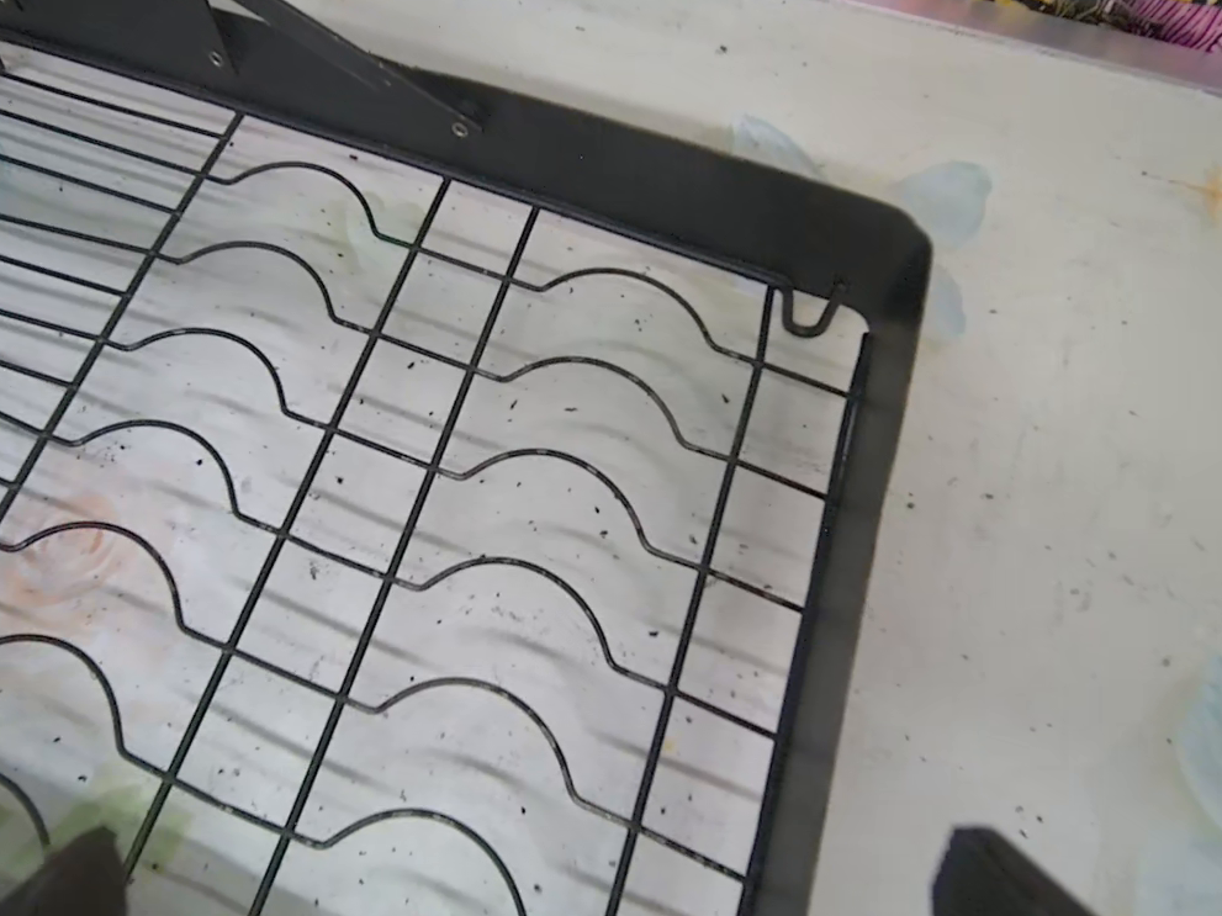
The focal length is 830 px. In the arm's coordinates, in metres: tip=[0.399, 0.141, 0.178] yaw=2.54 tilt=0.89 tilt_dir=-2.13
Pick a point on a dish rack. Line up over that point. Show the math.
Dish rack: pixel (165, 425)
Spot straight below the gripper: (548, 836)
Offset right in the picture: about -0.126 m
Offset up in the picture: about 0.115 m
Picture right, in the arm's axes = (cos(yaw), sin(yaw)) = (cos(2.54), sin(2.54)) = (-0.824, 0.566)
Picture up, in the arm's axes = (-sin(yaw), cos(yaw)) = (-0.566, -0.824)
Move = offset right * picture right + offset up * picture up = -0.126 * (-0.824, 0.566) + 0.115 * (-0.566, -0.824) = (0.039, -0.166) m
Goal = tip + move = (0.399, 0.141) + (0.039, -0.166) = (0.438, -0.025) m
Length of the move = sqrt(0.039^2 + (-0.166)^2) = 0.171 m
Lined up to begin with (within 0.02 m)? 0.171 >= 0.02, so no
